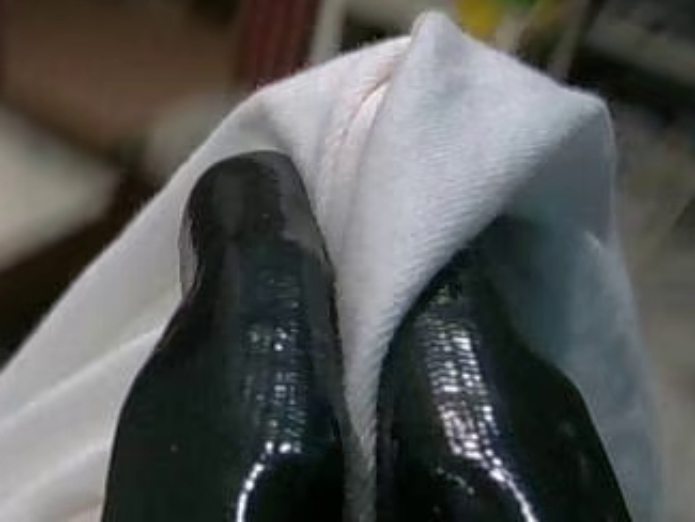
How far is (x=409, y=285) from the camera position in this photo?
7.0 cm

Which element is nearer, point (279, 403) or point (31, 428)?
point (279, 403)

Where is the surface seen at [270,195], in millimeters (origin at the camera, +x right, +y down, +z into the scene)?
(-7, -6, 76)

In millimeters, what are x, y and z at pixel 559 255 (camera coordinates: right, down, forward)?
(20, -1, 87)

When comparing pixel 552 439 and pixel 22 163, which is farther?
pixel 22 163

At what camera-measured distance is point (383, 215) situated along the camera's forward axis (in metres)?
0.07

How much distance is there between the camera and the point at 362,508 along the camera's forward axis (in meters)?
0.07

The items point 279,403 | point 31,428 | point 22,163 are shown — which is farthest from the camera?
point 22,163

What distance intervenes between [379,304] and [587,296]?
1.15 inches

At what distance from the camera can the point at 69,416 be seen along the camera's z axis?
10.7 cm

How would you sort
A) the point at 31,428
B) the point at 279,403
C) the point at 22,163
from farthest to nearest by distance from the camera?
the point at 22,163
the point at 31,428
the point at 279,403

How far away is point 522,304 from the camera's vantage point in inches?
3.29

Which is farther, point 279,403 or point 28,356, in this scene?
point 28,356

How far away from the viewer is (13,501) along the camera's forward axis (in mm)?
101

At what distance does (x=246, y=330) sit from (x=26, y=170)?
899mm

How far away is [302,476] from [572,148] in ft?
0.14

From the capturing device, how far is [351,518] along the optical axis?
0.07 metres

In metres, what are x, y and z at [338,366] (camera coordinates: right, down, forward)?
(-0.001, 0.008, 0.067)

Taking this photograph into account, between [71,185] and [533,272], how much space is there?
2.823 feet

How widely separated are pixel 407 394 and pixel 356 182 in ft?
0.07

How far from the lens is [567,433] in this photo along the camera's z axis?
0.06m

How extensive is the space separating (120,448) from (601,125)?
2.24 inches

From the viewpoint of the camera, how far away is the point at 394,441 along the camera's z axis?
6.5 cm
